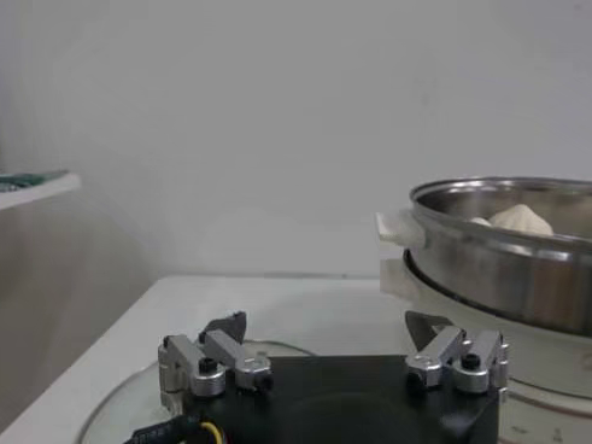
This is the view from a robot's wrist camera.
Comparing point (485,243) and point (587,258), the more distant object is point (485,243).
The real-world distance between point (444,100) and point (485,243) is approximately 0.43 m.
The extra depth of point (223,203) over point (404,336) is 0.19 m.
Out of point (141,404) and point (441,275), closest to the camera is point (441,275).
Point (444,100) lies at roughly 0.66 m from the camera.
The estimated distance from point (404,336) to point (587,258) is 0.33 m.
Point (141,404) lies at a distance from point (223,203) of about 0.39 m.
